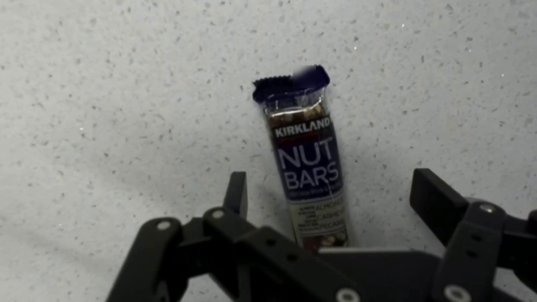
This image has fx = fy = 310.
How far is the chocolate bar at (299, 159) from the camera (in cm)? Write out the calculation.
Real size ~ 3.6 cm
Edge pixels: (276, 164), (339, 153)
Apparent size = sqrt((339 - 276)**2 + (164 - 153)**2) = 64 px
Distance = focal length * real size / apparent size = 310 * 3.6 / 64 = 17.4 cm
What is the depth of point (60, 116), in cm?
18.4
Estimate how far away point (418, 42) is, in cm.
16.9
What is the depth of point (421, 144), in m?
0.183
